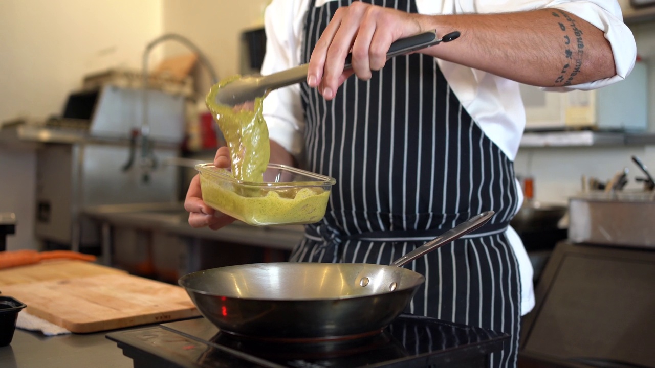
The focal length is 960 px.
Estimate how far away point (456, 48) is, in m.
1.187
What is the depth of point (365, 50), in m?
1.103
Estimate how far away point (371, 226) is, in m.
1.407
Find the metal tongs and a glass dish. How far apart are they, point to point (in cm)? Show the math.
Metal tongs: at (299, 72), depth ≈ 114.4 cm
Glass dish: at (268, 195), depth ≈ 112.5 cm
Difference in the image plane ≈ 15.1 cm
Depth difference = 114.4 − 112.5 = 1.9 cm
Straight-line distance = √(difference in the image plane² + depth difference²) = √(15.1² + 1.9²) = 15.2 cm
